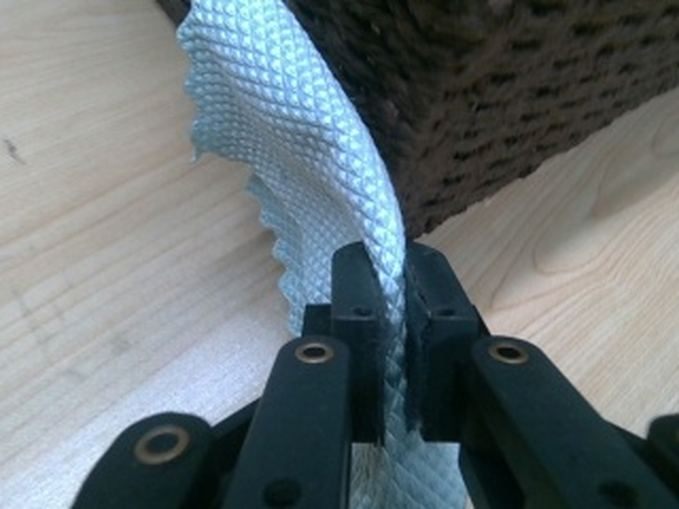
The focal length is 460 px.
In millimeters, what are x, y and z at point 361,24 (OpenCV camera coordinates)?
(5, -55, 110)

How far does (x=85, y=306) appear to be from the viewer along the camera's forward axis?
0.532ft

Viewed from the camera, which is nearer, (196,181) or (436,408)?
(436,408)

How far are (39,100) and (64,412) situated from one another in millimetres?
139

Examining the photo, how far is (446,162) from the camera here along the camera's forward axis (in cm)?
14.0

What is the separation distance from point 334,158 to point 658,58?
161 millimetres

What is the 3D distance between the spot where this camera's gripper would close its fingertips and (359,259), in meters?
0.018

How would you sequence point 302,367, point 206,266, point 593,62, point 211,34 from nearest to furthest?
point 302,367
point 211,34
point 593,62
point 206,266

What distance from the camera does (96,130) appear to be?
0.198 meters

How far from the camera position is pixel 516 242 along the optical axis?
0.634 ft

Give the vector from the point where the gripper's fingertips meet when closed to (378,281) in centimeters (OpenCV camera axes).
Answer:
(-0.1, -0.2, -2.0)

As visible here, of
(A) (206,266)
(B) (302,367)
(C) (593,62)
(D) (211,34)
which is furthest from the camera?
(A) (206,266)

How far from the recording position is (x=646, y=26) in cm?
14.3

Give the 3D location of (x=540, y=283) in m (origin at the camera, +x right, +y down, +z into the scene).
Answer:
(0.081, 0.012, 0.185)

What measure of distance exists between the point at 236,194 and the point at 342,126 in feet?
0.342

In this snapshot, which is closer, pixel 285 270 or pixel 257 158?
pixel 257 158

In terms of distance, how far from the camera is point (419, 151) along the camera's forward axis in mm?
120

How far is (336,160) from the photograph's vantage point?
3.86 inches

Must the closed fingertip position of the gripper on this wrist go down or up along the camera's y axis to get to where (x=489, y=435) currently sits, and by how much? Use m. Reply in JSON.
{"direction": "down", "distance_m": 0.020}

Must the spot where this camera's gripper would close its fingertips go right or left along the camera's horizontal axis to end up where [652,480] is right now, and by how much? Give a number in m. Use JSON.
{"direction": "right", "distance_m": 0.024}

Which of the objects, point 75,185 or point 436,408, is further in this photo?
point 75,185

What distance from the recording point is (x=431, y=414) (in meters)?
0.080

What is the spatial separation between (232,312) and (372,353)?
10.0 cm

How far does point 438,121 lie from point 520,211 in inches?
4.08

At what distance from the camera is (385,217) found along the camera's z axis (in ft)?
0.312

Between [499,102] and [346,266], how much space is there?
69 millimetres

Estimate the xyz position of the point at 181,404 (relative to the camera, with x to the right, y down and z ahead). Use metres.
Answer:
(-0.052, 0.049, 0.151)
